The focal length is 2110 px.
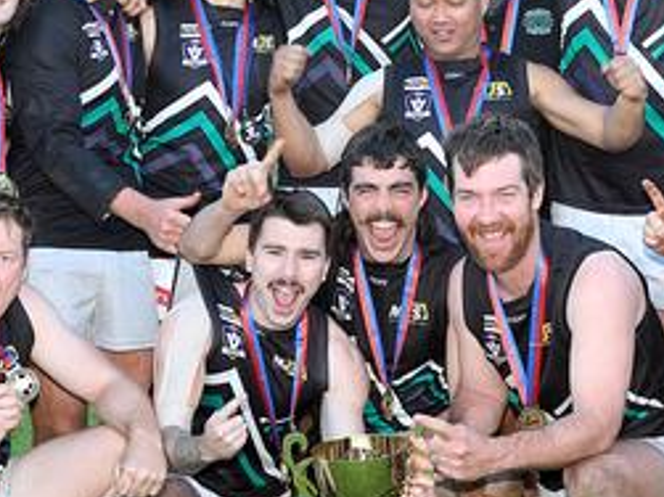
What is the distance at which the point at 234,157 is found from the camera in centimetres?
675

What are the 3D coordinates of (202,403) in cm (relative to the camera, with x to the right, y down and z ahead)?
(-37, 44, 605)

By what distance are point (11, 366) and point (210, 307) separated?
64 centimetres

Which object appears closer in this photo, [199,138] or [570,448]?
[570,448]

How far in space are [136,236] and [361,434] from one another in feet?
4.74

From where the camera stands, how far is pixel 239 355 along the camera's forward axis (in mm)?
6003

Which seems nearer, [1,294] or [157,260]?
[1,294]

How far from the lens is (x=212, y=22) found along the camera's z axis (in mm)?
6828

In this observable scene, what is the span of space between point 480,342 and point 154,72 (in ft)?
4.94

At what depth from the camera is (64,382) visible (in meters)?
5.85

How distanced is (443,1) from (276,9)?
719 mm

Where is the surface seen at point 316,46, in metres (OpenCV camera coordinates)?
(-0.05, -0.66, 6.90)

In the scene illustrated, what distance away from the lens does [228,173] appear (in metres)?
6.16

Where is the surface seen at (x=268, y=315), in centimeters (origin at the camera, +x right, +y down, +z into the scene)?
(-18, 19, 598)

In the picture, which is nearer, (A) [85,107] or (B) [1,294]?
(B) [1,294]

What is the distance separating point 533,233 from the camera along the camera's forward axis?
594cm

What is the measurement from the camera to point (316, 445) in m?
5.89

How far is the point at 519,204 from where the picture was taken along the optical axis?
582 cm

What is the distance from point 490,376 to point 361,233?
21.9 inches

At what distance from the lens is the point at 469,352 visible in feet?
19.8

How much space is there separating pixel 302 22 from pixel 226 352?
1.39 meters
